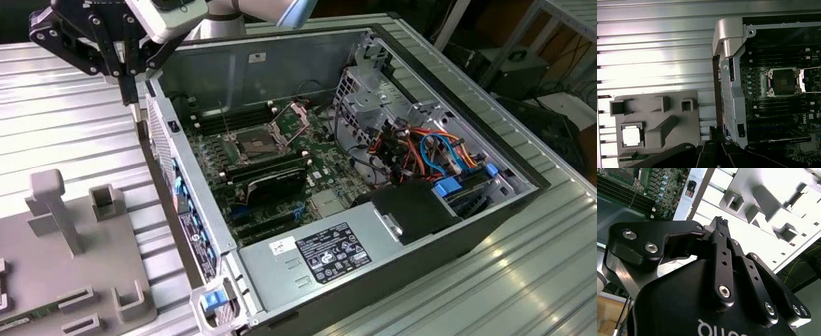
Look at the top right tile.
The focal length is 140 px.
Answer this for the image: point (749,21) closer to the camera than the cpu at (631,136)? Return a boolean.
True
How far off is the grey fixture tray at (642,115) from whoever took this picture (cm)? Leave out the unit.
36.1
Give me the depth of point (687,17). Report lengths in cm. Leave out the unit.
37.2
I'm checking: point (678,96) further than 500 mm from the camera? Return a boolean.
False
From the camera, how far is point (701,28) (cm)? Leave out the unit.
37.2
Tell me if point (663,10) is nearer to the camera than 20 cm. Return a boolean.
False
